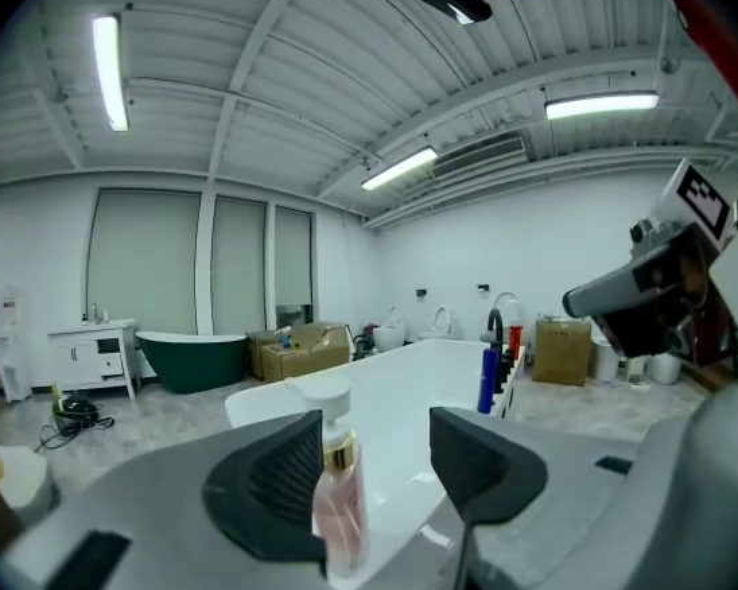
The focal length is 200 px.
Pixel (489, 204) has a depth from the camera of 2987 millimetres.
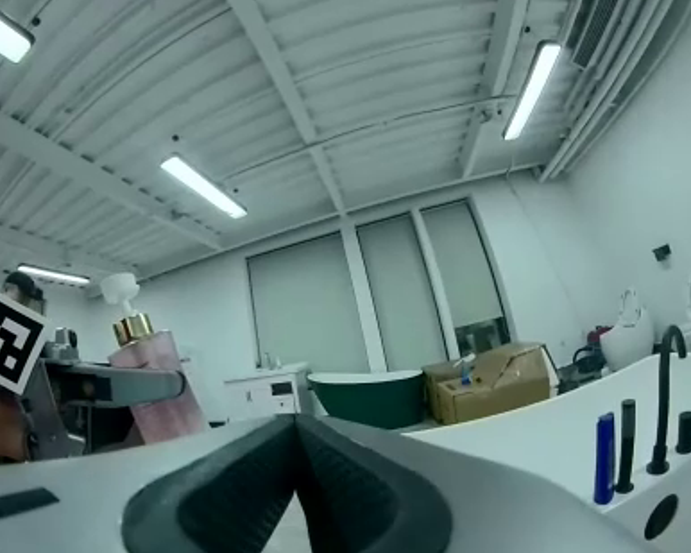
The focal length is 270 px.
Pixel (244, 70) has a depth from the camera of 1682 millimetres.
